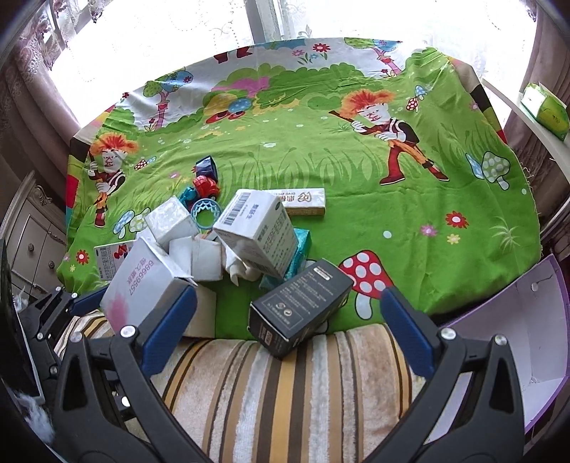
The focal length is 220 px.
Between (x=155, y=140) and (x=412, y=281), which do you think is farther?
(x=155, y=140)

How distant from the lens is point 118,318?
0.13m

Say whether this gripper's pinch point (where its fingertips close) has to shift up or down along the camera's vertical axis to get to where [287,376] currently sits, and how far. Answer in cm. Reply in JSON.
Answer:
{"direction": "down", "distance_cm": 7.2}

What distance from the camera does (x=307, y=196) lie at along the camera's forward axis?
26.0cm

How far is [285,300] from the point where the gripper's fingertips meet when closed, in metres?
0.03

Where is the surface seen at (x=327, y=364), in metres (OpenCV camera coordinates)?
(0.028, 0.102, 0.131)

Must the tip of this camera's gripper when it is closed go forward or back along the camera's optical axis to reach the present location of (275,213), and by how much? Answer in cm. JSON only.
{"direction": "forward", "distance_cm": 3.1}

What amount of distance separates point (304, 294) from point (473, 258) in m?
0.21

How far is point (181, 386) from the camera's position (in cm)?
11.4

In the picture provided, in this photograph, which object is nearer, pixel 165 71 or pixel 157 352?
pixel 157 352

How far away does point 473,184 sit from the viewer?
228 millimetres

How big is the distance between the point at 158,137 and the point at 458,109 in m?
0.65

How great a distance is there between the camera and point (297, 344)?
14.5 centimetres

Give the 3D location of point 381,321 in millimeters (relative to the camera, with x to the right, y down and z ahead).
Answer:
(90, 97, 183)

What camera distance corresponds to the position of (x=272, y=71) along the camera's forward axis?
0.45m

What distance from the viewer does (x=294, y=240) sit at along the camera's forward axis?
197 mm

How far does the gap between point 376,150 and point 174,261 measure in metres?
0.32

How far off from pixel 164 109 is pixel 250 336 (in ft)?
1.89

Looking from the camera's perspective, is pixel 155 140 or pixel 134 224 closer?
pixel 134 224

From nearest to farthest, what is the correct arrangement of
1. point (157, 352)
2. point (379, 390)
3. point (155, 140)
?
point (157, 352), point (379, 390), point (155, 140)

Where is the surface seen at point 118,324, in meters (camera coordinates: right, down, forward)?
(-0.148, 0.089, 0.131)

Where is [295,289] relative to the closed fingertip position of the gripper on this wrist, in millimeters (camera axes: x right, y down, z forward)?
(4, 14, 31)

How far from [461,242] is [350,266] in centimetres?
14.5

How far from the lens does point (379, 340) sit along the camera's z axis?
0.15m

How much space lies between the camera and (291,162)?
31.9cm

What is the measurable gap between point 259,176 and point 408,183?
0.700 feet

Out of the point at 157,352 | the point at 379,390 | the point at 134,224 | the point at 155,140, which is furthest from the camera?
the point at 155,140
